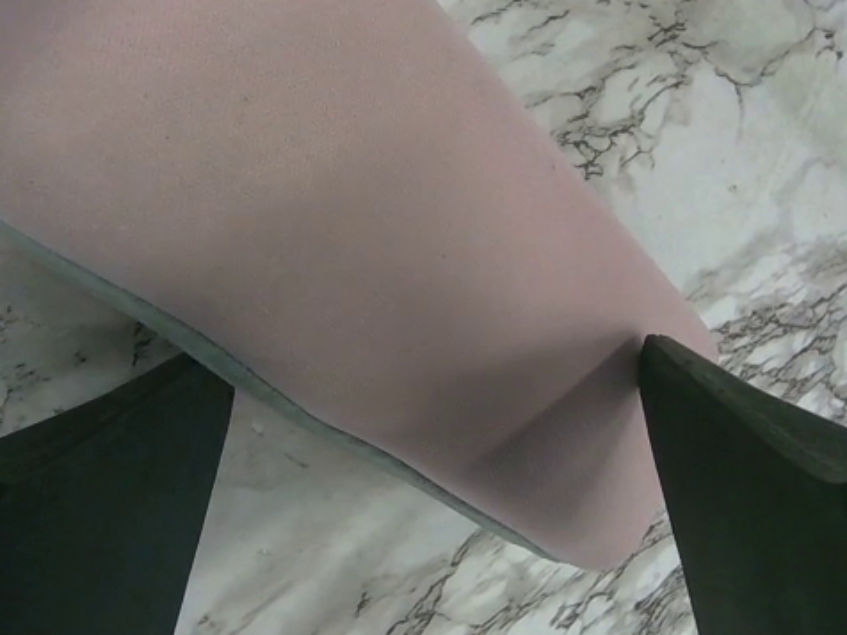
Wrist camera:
### In 3D, how far are the fingertips from the pale pink oblong case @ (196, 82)?
~74 mm

